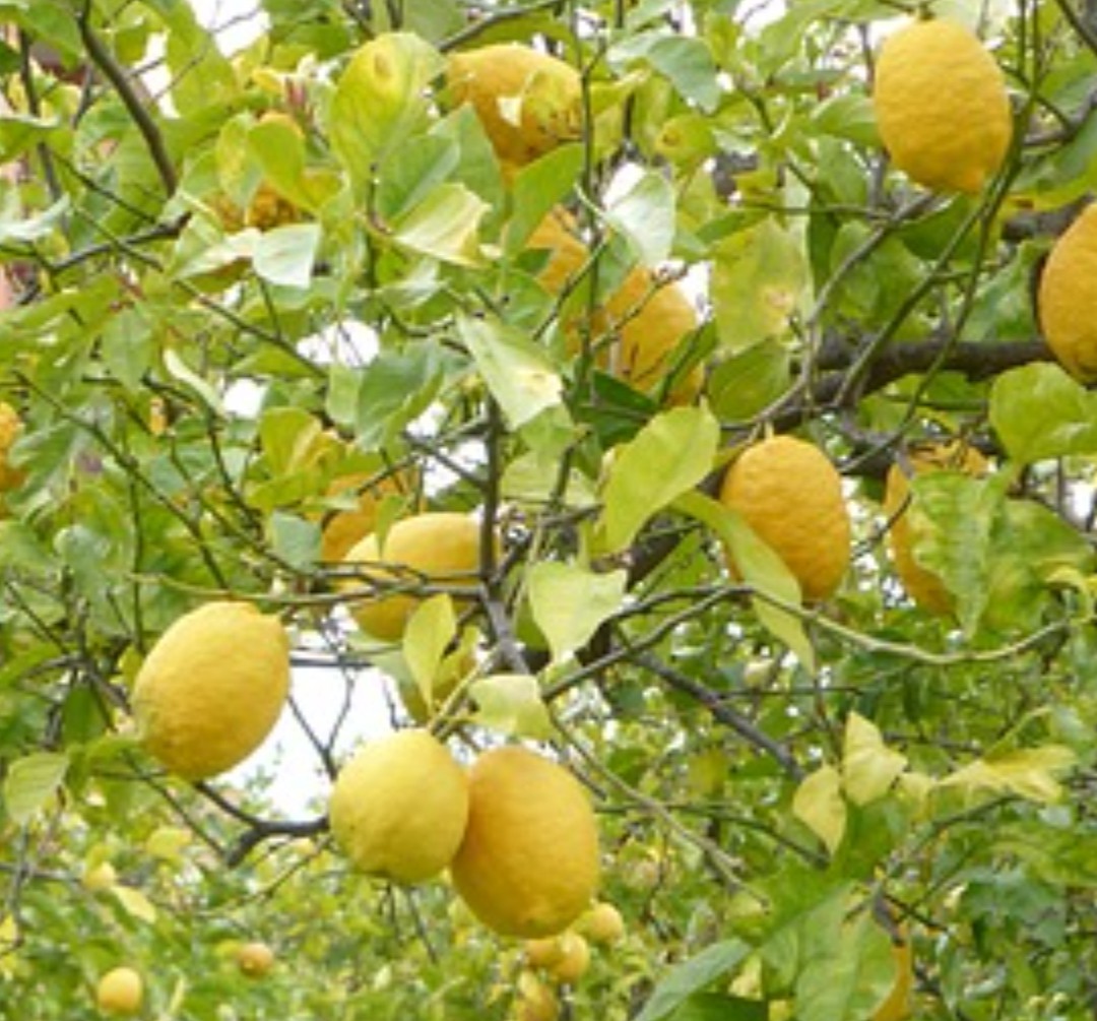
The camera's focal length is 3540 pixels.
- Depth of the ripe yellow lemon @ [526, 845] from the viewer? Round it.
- 167cm
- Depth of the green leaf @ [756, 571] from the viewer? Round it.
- 175cm
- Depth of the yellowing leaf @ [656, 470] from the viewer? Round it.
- 167cm
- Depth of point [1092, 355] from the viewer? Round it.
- 187cm
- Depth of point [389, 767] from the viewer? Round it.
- 164cm
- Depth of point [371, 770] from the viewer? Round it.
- 165cm
